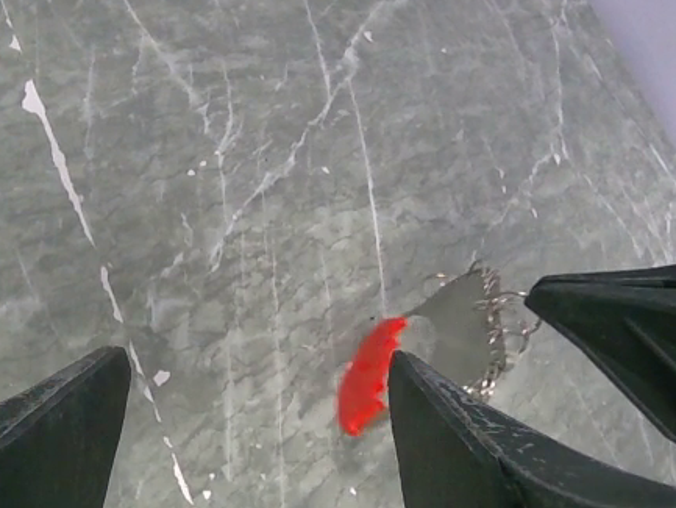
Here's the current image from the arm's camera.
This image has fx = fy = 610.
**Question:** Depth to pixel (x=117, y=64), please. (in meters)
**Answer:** 0.354 meters

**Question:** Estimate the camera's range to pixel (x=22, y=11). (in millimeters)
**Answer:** 336 millimeters

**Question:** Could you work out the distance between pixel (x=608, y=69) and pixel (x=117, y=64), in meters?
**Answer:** 0.510 meters

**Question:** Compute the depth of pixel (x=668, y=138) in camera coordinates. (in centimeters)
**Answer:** 66.5 centimeters

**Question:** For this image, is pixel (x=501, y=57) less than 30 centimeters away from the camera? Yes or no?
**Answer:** no

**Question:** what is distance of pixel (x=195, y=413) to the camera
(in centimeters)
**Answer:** 29.4 centimeters

